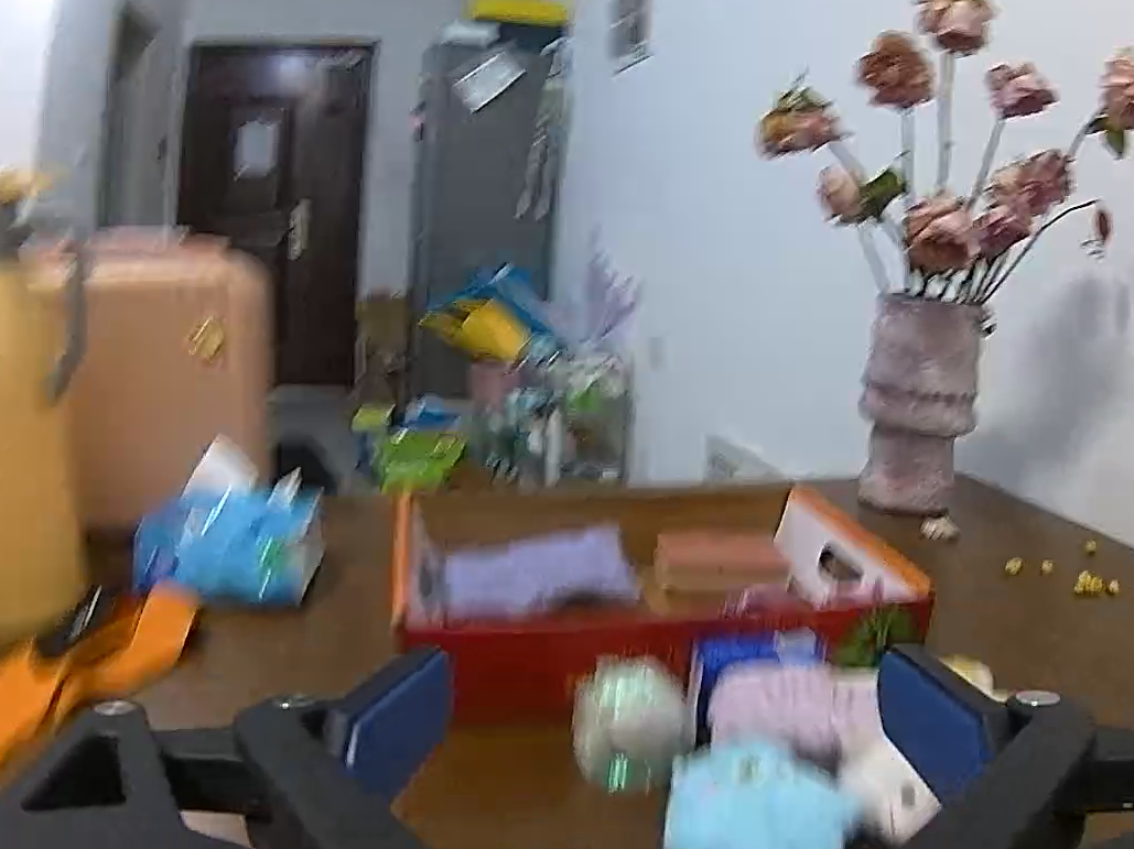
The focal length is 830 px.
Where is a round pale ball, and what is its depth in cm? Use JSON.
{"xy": [629, 724], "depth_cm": 38.7}
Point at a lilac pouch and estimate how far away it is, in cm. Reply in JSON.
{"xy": [530, 575], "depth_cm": 57.7}
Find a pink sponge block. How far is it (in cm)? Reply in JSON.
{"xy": [717, 561], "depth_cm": 62.1}
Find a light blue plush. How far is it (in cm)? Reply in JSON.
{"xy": [751, 812], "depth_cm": 33.3}
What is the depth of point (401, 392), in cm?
355.7
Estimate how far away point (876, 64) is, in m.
0.663
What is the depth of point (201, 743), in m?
0.085
